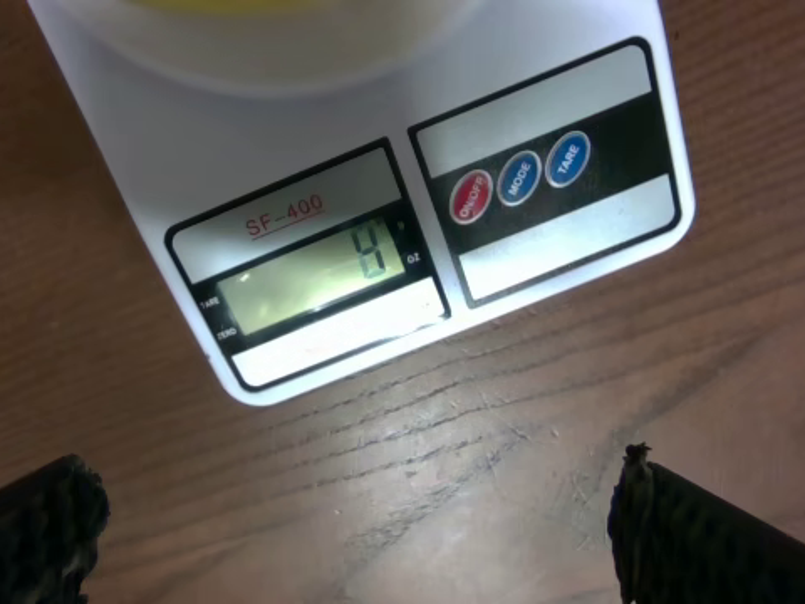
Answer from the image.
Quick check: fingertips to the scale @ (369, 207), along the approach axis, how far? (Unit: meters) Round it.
approximately 0.08 m
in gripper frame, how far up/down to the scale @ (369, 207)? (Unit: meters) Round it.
0.03 m up
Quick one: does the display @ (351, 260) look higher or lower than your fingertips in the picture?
higher
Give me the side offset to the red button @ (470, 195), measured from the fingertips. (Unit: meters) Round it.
0.03 m to the right
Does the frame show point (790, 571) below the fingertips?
yes
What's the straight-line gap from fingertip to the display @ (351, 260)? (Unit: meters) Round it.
approximately 0.08 m
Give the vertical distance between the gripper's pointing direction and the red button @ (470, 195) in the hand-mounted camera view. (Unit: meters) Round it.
0.03 m up
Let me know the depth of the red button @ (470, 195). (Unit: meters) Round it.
approximately 0.15 m
